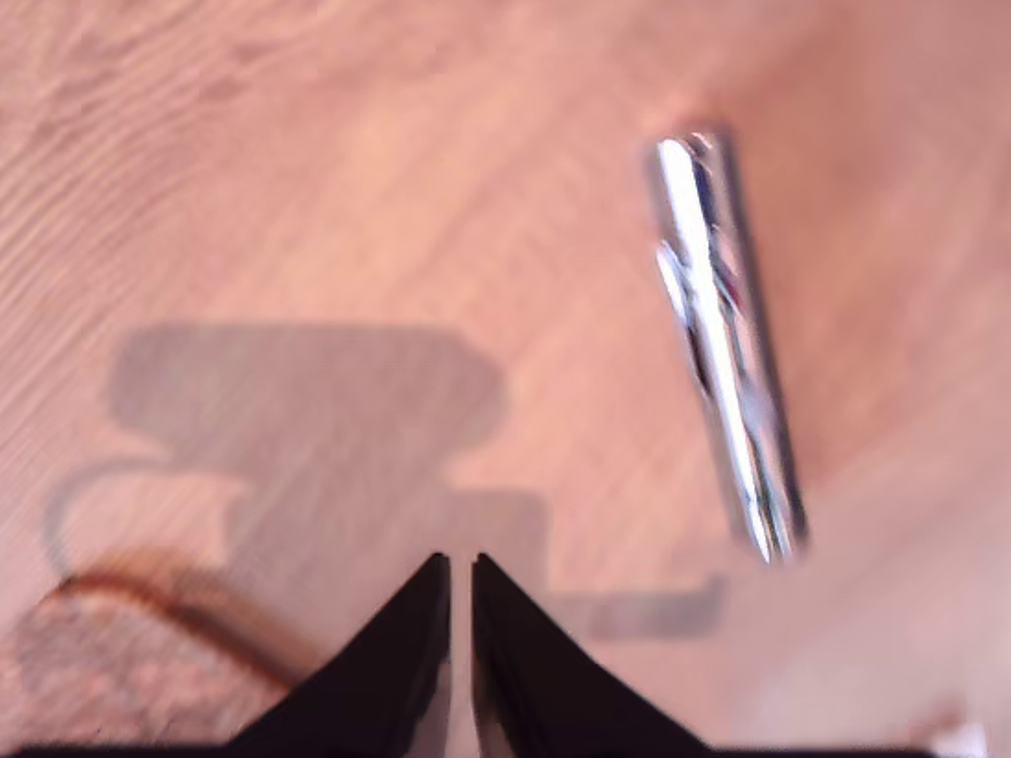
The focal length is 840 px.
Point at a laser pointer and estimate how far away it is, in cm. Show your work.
Pixel: (725, 364)
Opposite edges: (689, 353), (770, 337)
Apparent size = sqrt((770 - 689)^2 + (353 - 337)^2) = 83 px
Actual size ≈ 2.2 cm
Distance from the camera = focal length * actual size / apparent size = 840 * 2.2 / 83 = 22.3 cm
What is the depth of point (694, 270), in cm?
19.8
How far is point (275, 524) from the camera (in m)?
0.218
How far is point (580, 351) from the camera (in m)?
0.207
